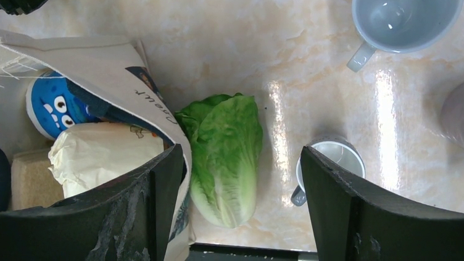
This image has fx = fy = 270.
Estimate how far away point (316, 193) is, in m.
0.12
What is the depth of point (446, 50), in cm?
30.3
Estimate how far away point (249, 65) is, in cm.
37.2
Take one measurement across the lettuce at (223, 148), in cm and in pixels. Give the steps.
Real span ~ 17.8 cm
Endpoints: (213, 95), (238, 224)
Apparent span = sqrt((238 - 213)**2 + (224 - 95)**2) = 131 px
